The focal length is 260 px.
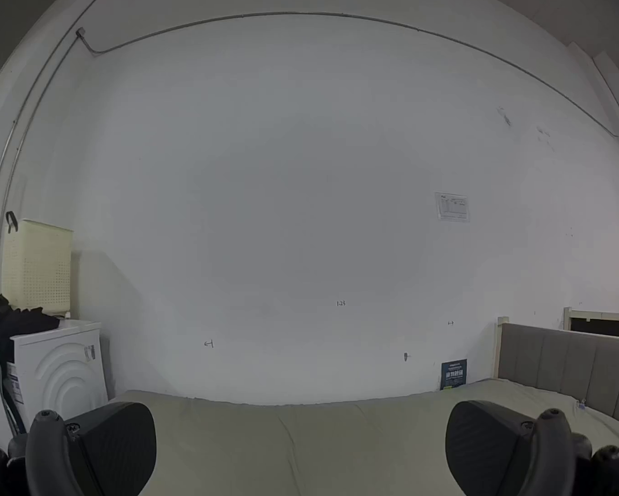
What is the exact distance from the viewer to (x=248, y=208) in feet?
4.109

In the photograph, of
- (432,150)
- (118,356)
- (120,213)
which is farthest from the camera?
(432,150)

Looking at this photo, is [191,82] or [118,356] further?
[191,82]

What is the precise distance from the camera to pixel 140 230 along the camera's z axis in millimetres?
1207

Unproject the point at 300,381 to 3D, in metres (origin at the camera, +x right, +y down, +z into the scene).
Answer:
(-0.043, 0.631, 1.117)

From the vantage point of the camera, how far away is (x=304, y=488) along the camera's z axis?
45.9 centimetres

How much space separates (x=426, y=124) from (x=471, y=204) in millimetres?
561

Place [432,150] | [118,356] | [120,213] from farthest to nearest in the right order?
[432,150]
[120,213]
[118,356]

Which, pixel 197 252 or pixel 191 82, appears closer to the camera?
pixel 197 252

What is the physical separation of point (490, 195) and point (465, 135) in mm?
428

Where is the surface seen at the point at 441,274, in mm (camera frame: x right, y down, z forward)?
(701, 126, 1248)

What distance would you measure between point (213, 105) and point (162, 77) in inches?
22.76

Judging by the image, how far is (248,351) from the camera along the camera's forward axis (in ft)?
3.714

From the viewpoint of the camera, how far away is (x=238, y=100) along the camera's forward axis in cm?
136.7

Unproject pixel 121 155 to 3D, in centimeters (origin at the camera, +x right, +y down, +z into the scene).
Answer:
(-115.4, -61.1, 127.5)

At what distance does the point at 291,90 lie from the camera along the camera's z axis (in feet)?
4.580

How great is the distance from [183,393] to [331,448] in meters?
0.838

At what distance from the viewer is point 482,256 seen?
1.281 metres

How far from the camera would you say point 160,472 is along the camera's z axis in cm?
43.7

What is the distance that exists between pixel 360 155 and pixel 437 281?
779mm

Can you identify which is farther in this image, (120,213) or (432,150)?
(432,150)

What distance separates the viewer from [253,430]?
76.3 centimetres

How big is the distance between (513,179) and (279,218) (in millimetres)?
1587
